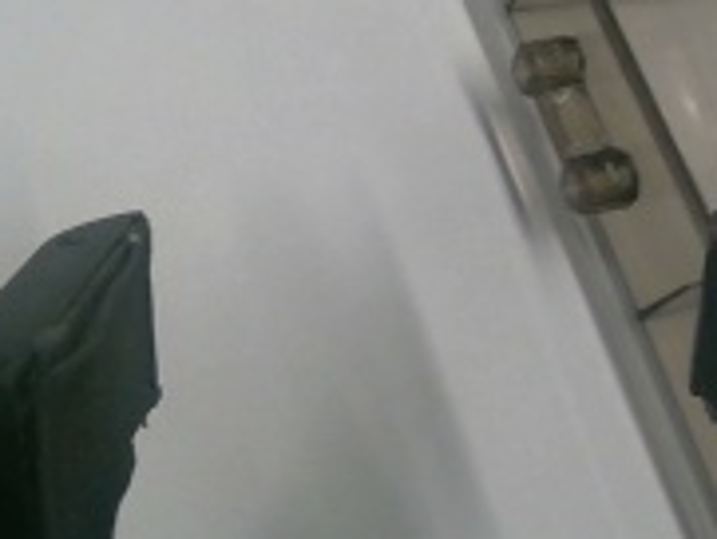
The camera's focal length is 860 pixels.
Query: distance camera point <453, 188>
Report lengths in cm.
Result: 16.9 cm.
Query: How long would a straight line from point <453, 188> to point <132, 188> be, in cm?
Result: 6.1 cm.
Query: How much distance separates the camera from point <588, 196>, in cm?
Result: 15.5 cm.
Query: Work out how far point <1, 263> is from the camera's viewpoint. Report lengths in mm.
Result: 146 mm.
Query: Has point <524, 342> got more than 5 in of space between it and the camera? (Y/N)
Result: Y.
